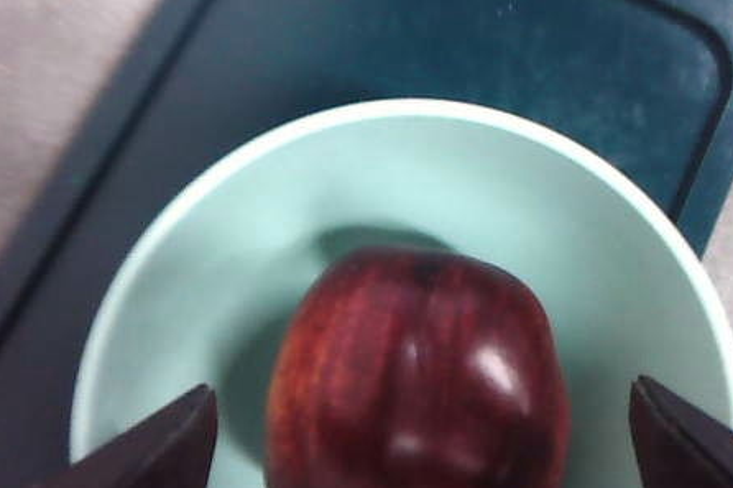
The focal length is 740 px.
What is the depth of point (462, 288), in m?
0.154
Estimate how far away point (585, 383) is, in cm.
17.9
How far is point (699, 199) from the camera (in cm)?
20.8
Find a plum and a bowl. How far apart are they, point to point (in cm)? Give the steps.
Plum: pixel (418, 405), depth ≈ 14.2 cm
Bowl: pixel (170, 303), depth ≈ 15.9 cm
Offset across the image ≈ 5.6 cm
Depth offset = 15.9 - 14.2 = 1.7 cm
Total distance = sqrt(offset across the image^2 + depth offset^2) = sqrt(5.6^2 + 1.7^2) = 5.9 cm
